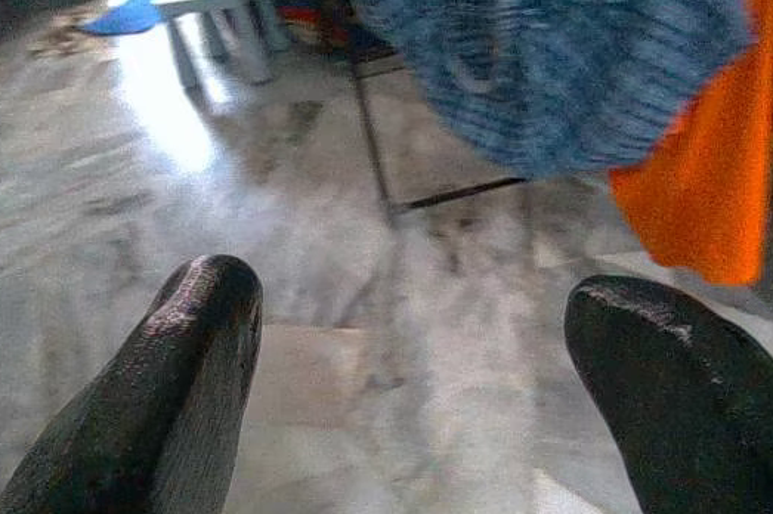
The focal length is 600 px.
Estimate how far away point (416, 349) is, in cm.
103.7
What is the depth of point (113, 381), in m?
0.064
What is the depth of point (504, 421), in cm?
92.4
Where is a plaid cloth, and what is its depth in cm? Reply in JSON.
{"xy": [559, 33], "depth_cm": 62.9}
